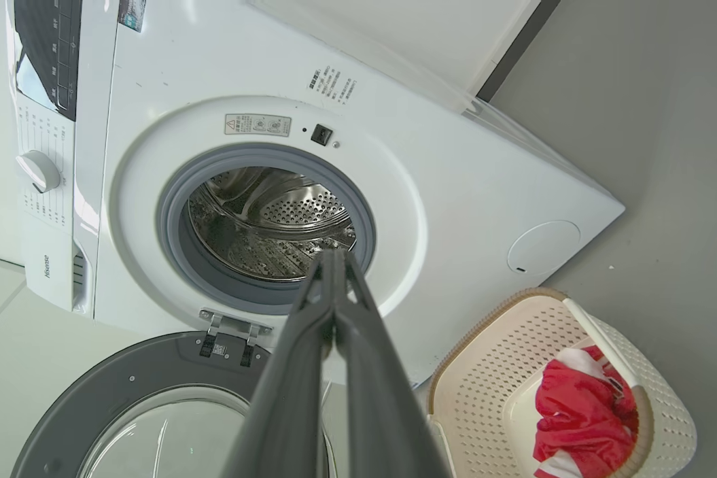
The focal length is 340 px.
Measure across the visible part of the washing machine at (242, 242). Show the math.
Actual span: about 89.8 cm
Edges: (23, 244), (589, 240)
Apparent span = sqrt((589 - 23)^2 + (244 - 240)^2) = 566 px
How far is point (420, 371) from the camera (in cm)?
74.1
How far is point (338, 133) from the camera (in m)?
0.424
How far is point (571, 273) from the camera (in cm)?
55.9
